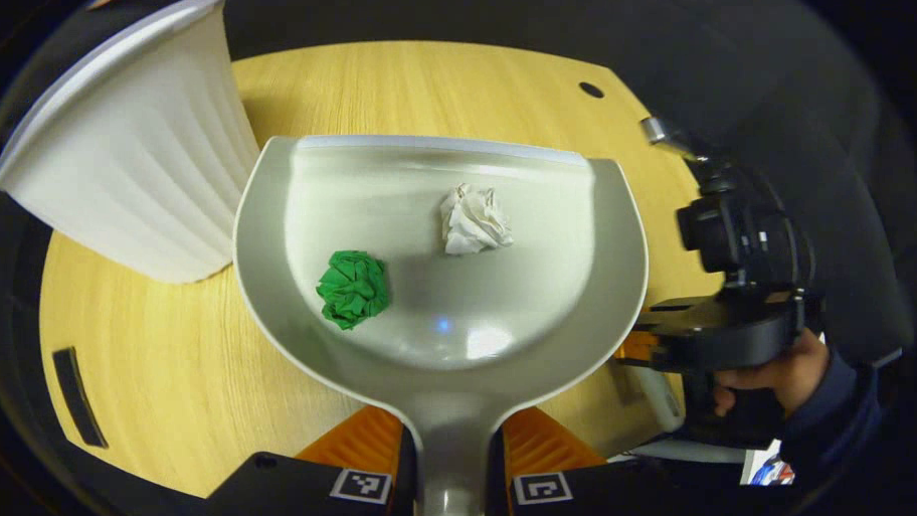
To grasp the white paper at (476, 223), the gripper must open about 32 millimeters.
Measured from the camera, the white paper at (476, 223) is 163 millimeters away.
